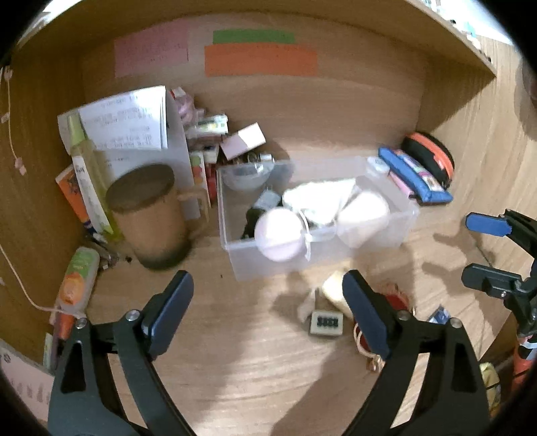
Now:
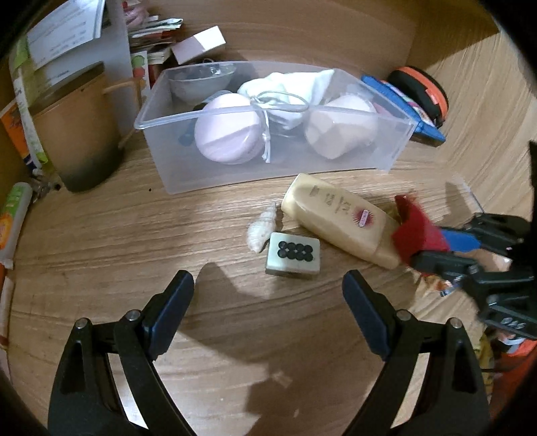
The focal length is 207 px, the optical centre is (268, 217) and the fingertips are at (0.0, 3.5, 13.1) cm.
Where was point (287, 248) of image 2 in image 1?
[322, 321]
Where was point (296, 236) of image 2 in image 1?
[328, 312]
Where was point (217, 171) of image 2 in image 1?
[274, 265]
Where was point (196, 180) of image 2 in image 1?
[258, 272]
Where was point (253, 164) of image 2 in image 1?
[298, 259]
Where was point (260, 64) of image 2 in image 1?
[295, 162]
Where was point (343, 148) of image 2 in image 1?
[363, 240]
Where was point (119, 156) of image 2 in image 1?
[188, 244]
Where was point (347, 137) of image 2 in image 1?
[365, 233]
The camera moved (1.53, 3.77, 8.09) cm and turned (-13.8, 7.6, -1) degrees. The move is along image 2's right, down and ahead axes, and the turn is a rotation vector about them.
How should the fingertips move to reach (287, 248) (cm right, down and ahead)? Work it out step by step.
Same point in image 1: (322, 321)
Lens distortion: too large to triangulate
Estimated depth ≈ 13.0 cm
Right of the camera = (x − centre x) × depth ÷ focal length = (287 − 268) × 13.0 ÷ 207 = 1.2 cm
Down from the camera = (y − centre y) × depth ÷ focal length = (248 − 217) × 13.0 ÷ 207 = 1.9 cm
Offset = (right, down, depth) − fingertips = (1.2, 1.9, 13.0) − (0.0, 3.5, 13.1) = (1.2, -1.6, -0.1) cm
Between the fingers? maybe
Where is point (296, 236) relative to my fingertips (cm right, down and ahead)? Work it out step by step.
Same point in image 1: (328, 312)
Lens distortion: too large to triangulate
Estimated depth ≈ 13.6 cm
Right of the camera = (x − centre x) × depth ÷ focal length = (296 − 268) × 13.6 ÷ 207 = 1.8 cm
Down from the camera = (y − centre y) × depth ÷ focal length = (236 − 217) × 13.6 ÷ 207 = 1.2 cm
Offset = (right, down, depth) − fingertips = (1.8, 1.2, 13.6) − (0.0, 3.5, 13.1) = (1.8, -2.3, 0.5) cm
Between the fingers? no
